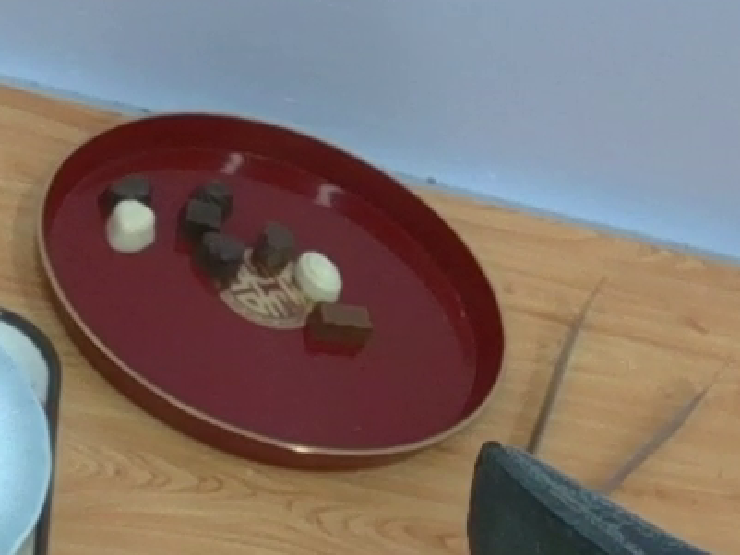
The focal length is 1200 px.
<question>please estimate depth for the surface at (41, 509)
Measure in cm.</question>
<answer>Roughly 52 cm.</answer>
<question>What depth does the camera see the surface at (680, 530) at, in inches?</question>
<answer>Roughly 29 in.</answer>
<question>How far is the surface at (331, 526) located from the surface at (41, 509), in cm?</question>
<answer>Roughly 18 cm.</answer>
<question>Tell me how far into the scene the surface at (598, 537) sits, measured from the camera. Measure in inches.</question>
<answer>Roughly 5 in.</answer>
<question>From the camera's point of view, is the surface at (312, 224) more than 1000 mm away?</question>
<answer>No.</answer>
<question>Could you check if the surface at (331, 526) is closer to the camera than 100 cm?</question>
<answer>Yes.</answer>
